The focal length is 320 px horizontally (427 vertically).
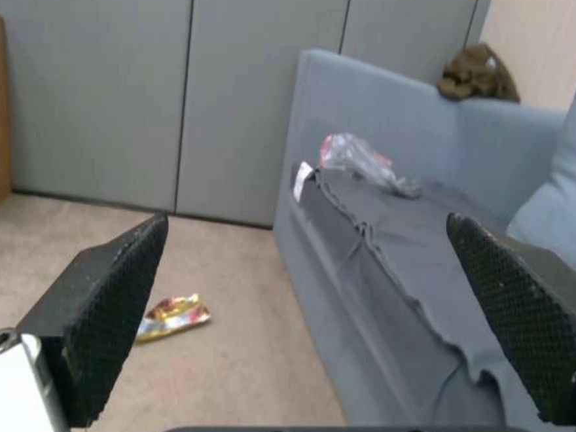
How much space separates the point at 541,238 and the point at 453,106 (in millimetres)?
613

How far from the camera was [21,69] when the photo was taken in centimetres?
96.9

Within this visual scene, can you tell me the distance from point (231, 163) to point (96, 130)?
1.533 ft

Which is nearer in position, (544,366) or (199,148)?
(544,366)

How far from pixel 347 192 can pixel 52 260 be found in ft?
2.633

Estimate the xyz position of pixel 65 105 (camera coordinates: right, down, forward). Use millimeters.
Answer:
(-736, -274, 1028)

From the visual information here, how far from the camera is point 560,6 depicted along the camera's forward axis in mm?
1042

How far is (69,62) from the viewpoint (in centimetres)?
99.3

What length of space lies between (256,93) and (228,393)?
0.799 meters

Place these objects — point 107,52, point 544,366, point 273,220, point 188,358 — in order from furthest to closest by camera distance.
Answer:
point 273,220 > point 107,52 > point 188,358 > point 544,366

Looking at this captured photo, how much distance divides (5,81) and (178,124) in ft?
1.703

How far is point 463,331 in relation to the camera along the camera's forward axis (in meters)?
0.404

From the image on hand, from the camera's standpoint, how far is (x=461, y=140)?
3.814ft

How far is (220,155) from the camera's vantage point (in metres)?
1.187

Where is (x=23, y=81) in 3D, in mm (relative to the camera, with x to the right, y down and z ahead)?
(-841, -321, 981)

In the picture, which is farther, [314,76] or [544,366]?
[314,76]

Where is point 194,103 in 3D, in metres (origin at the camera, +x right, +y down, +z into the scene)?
(-0.330, -0.300, 1.116)

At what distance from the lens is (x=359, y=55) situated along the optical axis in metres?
1.200

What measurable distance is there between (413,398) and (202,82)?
976 mm

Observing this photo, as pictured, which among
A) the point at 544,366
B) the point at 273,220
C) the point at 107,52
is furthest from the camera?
the point at 273,220

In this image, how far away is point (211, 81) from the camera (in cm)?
110.6

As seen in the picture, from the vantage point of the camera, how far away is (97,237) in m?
0.993

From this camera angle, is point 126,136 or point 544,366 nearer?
point 544,366
